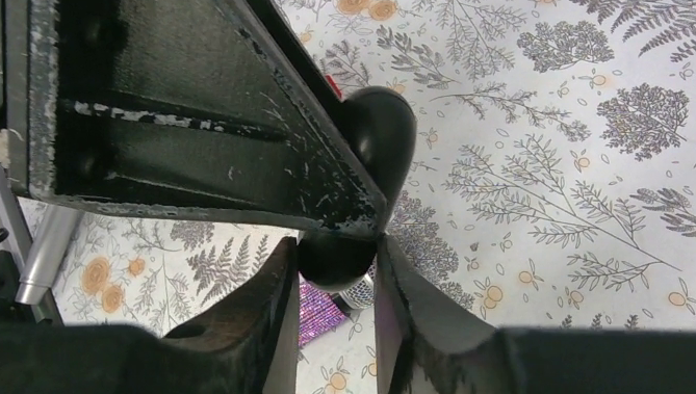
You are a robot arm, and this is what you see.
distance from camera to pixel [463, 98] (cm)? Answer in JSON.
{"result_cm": 39.1}

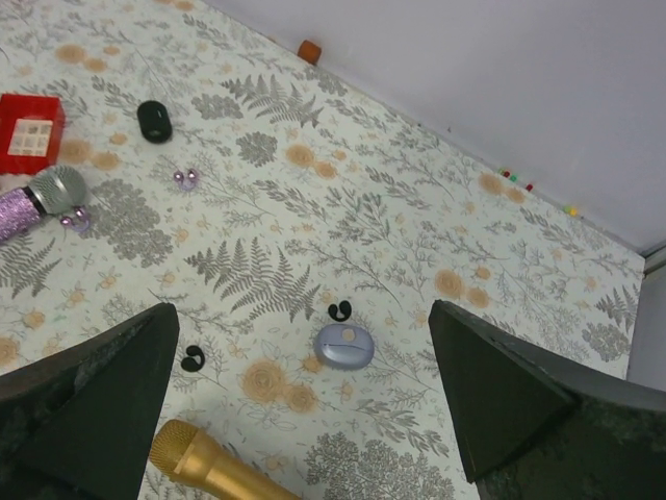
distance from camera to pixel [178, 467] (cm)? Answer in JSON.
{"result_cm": 36.0}

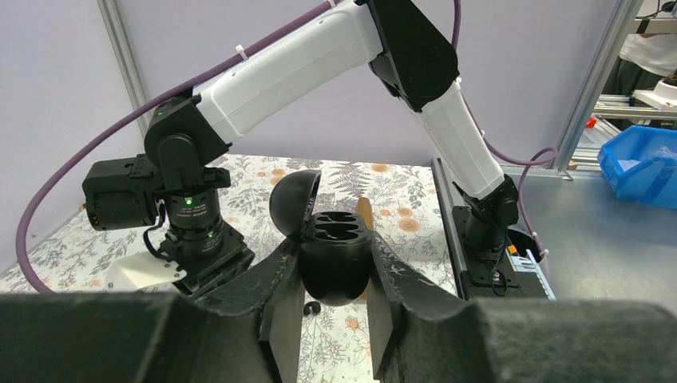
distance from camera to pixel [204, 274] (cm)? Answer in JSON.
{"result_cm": 40.3}

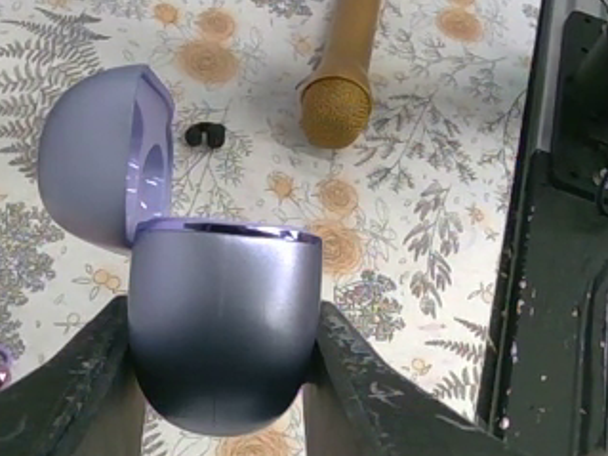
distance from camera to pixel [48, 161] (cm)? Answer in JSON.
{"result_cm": 11.1}

